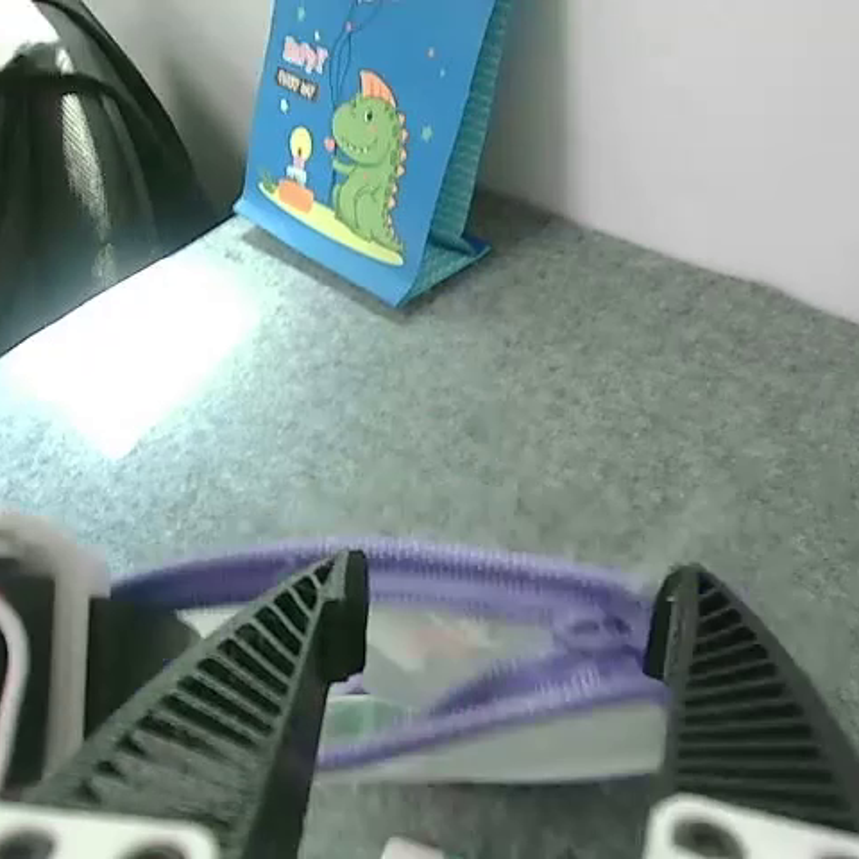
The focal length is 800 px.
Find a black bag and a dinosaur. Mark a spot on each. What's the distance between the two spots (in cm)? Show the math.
Black bag: at (65, 187), depth ~ 60.6 cm
Dinosaur: at (371, 133), depth ~ 51.1 cm
Gap across the image ~ 23.6 cm
Depth gap = 60.6 - 51.1 = 9.5 cm
Distance = sqrt(gap across the image**2 + depth gap**2) = sqrt(23.6**2 + 9.5**2) = 25.4 cm
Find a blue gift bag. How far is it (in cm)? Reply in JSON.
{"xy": [374, 93], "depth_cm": 50.3}
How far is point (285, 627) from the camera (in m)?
0.110
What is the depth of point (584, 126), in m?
0.504
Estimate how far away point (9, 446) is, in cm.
49.2
